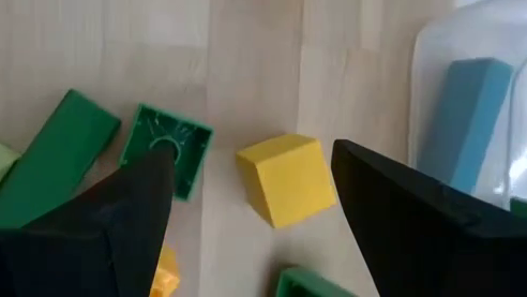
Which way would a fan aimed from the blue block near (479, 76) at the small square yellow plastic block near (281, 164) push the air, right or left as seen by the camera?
left
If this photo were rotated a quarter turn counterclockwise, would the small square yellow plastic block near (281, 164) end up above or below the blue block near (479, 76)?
below
